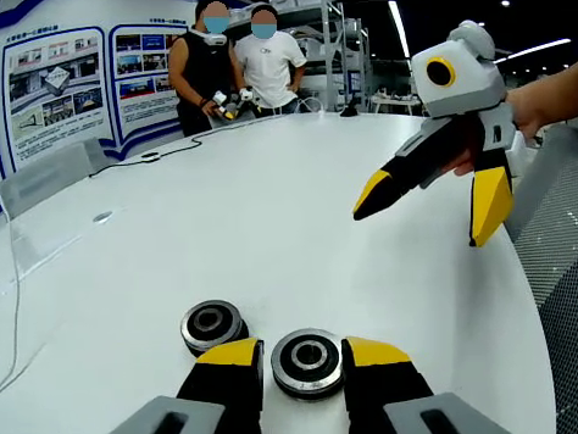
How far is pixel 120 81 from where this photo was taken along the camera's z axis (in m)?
1.656

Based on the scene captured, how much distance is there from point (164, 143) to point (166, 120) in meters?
0.237

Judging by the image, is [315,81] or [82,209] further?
[315,81]

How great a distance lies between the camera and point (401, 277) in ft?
0.641

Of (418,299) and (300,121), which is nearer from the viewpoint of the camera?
(418,299)

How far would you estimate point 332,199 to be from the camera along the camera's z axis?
13.54 inches

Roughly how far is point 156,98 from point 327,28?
1.707 meters

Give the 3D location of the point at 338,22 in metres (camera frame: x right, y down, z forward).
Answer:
(0.549, -2.276, 2.347)

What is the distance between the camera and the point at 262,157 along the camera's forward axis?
58.2 cm

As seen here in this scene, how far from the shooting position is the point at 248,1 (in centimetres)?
267.6

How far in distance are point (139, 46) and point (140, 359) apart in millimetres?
2606

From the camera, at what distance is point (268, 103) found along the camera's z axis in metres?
1.673

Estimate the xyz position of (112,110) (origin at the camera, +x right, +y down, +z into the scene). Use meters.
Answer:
(-1.518, -0.912, 1.695)

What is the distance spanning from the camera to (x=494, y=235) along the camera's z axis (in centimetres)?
22.4

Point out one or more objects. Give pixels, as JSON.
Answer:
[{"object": "dark rubber ring", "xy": [310, 396]}]

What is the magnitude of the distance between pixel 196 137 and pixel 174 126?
1.597 metres

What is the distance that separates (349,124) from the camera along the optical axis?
0.961m

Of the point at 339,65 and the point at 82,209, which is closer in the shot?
the point at 82,209
